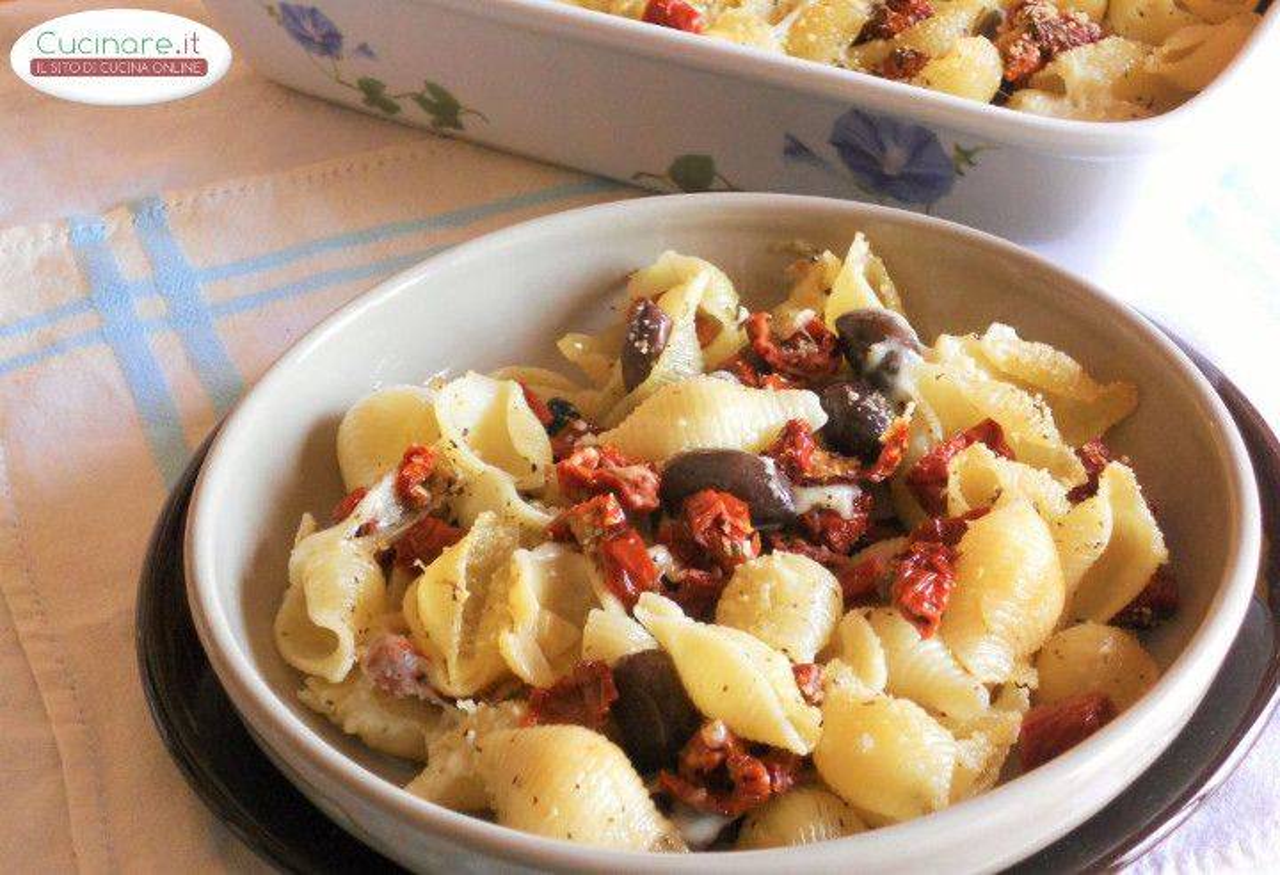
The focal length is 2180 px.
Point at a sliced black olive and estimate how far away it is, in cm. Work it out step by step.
Location: (731, 481)
Edges: (664, 468), (793, 502)
Size in pixels = √((793 − 664)² + (502 − 468)²) = 133 px
Physical size ≈ 2.3 cm
Depth = focal length × physical size ÷ size in pixels = 2180 × 2.3 ÷ 133 = 37.7 cm
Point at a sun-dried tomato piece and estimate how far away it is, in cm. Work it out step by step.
Location: (728, 772)
Edges: (660, 772), (797, 772)
Size in pixels = 797 − 660 = 137 px
Physical size ≈ 2.1 cm
Depth = focal length × physical size ÷ size in pixels = 2180 × 2.1 ÷ 137 = 33.4 cm
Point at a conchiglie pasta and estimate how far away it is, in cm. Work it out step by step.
Location: (710, 418)
Edges: (601, 434), (820, 404)
Size in pixels = √((820 − 601)² + (434 − 404)²) = 221 px
Physical size ≈ 3.9 cm
Depth = focal length × physical size ÷ size in pixels = 2180 × 3.9 ÷ 221 = 38.5 cm
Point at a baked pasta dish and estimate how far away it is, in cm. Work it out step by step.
Location: (731, 569)
Edges: (276, 619), (1158, 527)
Size in pixels = √((1158 − 276)² + (619 − 527)²) = 887 px
Physical size ≈ 15.1 cm
Depth = focal length × physical size ÷ size in pixels = 2180 × 15.1 ÷ 887 = 37.1 cm
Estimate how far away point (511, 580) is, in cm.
37.2
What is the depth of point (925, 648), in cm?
35.6
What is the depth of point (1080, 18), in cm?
50.0
